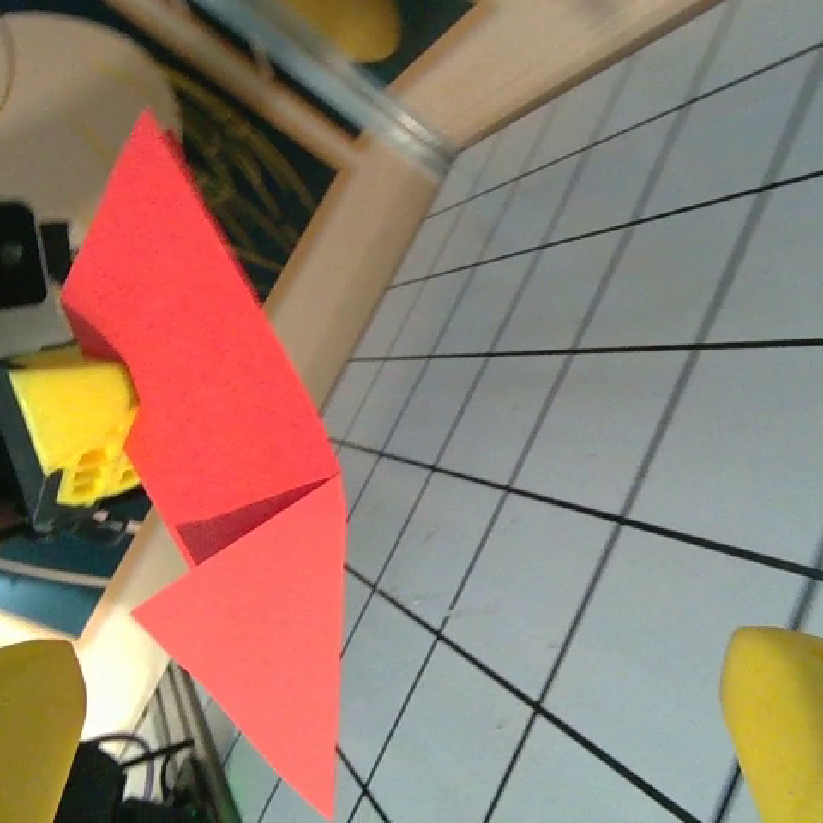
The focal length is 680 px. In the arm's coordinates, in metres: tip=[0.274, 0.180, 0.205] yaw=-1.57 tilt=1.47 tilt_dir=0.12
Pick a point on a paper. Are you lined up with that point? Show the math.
Paper: pixel (254, 592)
Going straight down, the gripper lands: right of the picture
Offset right in the picture ≈ -0.071 m
Offset up in the picture ≈ 0.065 m
Picture right, in the arm's axes = (cos(yaw), sin(yaw)) = (cos(-1.57), sin(-1.57)) = (0.001, -1.000)
Picture up, in the arm's axes = (-sin(yaw), cos(yaw)) = (1.000, 0.001)
Move = offset right × picture right + offset up × picture up = -0.071 × (0.001, -1.000) + 0.065 × (1.000, 0.001) = (0.065, 0.071) m
Goal = tip + move = (0.274, 0.180) + (0.065, 0.071) = (0.339, 0.251) m
Distance to move = √(0.065² + 0.071²) = 0.096 m
Lined up (within 0.02 m)? 0.096 ≥ 0.02, so no
